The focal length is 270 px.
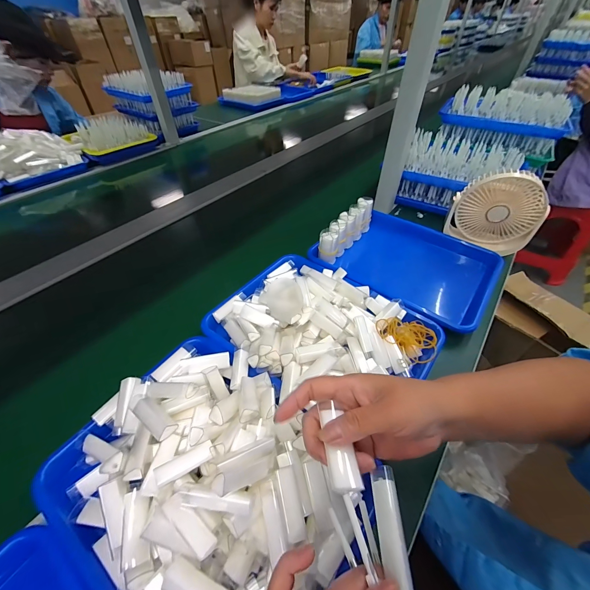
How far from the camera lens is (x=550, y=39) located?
1.358 meters

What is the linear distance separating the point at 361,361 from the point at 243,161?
214.7 centimetres

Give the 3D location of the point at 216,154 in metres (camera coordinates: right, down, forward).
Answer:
(-0.562, -1.011, 1.983)

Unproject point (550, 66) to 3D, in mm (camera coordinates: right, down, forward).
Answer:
(1305, -1169, 1404)

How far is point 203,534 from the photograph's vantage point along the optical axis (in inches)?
9.21

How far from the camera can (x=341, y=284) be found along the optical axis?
0.478m

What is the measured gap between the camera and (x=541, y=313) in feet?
2.394

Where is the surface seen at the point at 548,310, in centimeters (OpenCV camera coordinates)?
(67.3, 4.0, 72.8)

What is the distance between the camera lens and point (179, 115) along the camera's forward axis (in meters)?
1.159

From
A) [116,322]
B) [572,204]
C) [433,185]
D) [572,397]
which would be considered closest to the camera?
[572,397]

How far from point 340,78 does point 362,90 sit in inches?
28.26

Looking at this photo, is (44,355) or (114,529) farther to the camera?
(44,355)

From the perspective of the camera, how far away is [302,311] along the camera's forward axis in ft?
1.393

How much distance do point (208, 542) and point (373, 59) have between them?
9.546ft

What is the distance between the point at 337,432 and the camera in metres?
0.202

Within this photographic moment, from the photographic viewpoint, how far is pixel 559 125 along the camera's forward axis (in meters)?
0.672

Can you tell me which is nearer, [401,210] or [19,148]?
[401,210]

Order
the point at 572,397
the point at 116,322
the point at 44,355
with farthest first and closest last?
the point at 116,322 > the point at 44,355 > the point at 572,397

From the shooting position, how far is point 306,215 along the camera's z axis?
2.815 feet

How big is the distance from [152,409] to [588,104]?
1.814 m

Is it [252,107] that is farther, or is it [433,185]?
[252,107]

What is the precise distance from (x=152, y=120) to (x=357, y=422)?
4.342 ft

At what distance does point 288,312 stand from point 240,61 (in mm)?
1898
